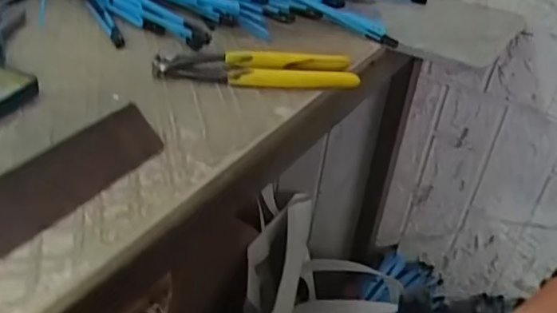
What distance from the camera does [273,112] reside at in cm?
42.9

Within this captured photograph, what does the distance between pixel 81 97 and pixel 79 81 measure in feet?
0.072

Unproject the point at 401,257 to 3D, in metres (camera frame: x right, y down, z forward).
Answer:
(0.196, 0.161, 0.900)

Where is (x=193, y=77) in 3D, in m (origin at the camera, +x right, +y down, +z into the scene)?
(-0.068, -0.063, 0.453)

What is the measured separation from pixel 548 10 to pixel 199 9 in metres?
0.400

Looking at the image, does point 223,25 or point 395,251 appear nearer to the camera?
point 223,25

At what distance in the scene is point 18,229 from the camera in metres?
0.285

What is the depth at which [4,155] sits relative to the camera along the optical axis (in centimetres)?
34.5

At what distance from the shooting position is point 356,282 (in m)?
0.762

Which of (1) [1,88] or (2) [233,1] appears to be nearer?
(1) [1,88]

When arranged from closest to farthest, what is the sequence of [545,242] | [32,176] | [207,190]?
[32,176] → [207,190] → [545,242]

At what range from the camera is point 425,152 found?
827 mm

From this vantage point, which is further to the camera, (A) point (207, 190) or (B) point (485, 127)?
(B) point (485, 127)

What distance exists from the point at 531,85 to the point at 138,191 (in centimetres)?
56.7

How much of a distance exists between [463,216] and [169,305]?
44.3cm

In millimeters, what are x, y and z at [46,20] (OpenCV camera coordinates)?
(-211, -124, 516)

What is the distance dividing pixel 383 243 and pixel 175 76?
57.3 cm

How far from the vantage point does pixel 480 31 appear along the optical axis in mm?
674

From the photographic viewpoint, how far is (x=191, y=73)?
0.452 metres

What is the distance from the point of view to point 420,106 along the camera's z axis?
77.5cm

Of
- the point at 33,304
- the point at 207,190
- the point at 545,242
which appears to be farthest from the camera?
the point at 545,242

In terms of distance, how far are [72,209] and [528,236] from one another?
26.43 inches

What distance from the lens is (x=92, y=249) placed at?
29.0 cm
